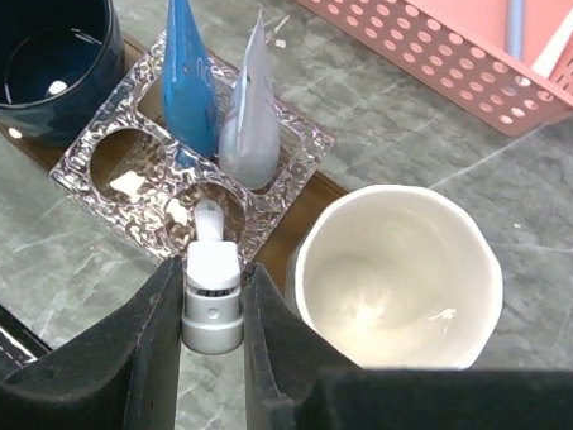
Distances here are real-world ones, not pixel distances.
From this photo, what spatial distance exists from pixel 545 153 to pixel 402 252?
0.587 ft

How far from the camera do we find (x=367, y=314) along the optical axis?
32.3 centimetres

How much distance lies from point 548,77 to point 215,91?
0.254 meters

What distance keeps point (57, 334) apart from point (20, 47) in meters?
0.181

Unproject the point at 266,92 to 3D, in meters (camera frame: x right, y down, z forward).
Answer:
(-0.008, -0.046, 0.208)

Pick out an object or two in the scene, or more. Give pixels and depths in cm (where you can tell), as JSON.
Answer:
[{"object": "tray", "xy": [318, 201]}, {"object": "toothbrush", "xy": [211, 315], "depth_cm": 13.1}, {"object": "glazed navy mug", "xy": [24, 30], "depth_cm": 31.7}, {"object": "matte cream mug", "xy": [397, 277], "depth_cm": 29.7}, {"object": "pink perforated basket", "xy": [397, 18], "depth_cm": 33.3}, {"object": "clear square dish", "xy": [132, 157]}]

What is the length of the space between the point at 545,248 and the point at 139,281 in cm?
26.9

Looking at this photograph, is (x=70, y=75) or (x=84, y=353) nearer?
(x=84, y=353)

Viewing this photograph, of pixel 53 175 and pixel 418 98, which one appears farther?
pixel 418 98

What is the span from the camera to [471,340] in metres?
0.225

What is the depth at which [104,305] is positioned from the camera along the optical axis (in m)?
0.343

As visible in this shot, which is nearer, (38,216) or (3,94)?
(3,94)

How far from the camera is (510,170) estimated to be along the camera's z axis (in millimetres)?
387

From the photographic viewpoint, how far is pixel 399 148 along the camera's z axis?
0.381m

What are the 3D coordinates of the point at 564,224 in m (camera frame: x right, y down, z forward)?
(0.185, 0.006, 0.385)

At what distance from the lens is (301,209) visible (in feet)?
1.111

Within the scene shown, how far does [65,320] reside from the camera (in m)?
0.339

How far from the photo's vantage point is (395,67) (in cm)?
39.0
